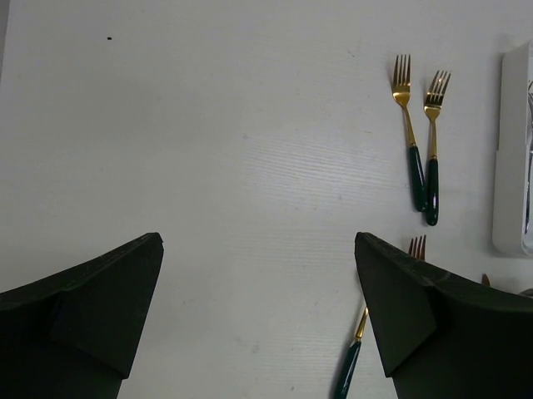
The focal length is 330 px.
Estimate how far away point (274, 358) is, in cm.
36.7
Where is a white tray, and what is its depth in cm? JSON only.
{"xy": [510, 150], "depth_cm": 41.0}
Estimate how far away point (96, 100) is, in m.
0.336
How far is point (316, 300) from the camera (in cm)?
37.8
